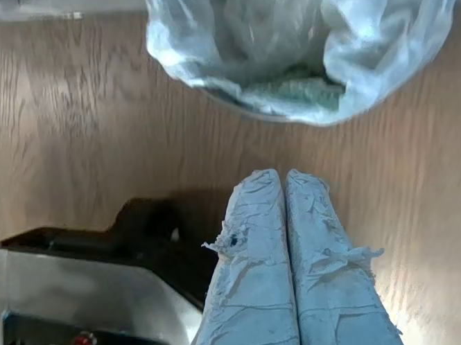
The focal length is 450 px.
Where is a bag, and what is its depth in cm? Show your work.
Pixel: (352, 43)
Opposite edges: (146, 42), (443, 42)
Size in pixels = 443 - 146 = 297 px
True size ~ 21.4 cm
Distance = focal length * true size / size in pixels = 450 * 21.4 / 297 = 32.4 cm
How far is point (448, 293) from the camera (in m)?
0.641
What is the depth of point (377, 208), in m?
0.630
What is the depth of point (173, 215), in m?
0.735
